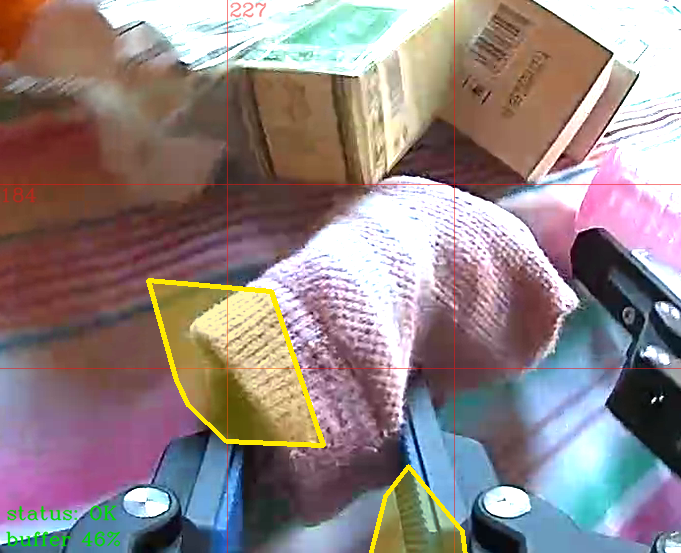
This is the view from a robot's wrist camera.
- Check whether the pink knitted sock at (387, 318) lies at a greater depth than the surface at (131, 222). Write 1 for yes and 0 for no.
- 0
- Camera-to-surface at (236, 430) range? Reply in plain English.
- Its depth is about 0.099m.
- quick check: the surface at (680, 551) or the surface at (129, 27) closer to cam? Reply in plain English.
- The surface at (680, 551) is nearer the lens.
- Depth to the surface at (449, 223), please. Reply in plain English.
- Looks like 0.116m.
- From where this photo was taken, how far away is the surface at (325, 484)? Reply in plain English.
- 0.103m from the camera.
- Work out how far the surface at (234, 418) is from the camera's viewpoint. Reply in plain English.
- Roughly 0.101m from the viewpoint.
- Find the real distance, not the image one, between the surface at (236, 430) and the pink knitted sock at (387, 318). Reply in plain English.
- I'd say 0.032m.
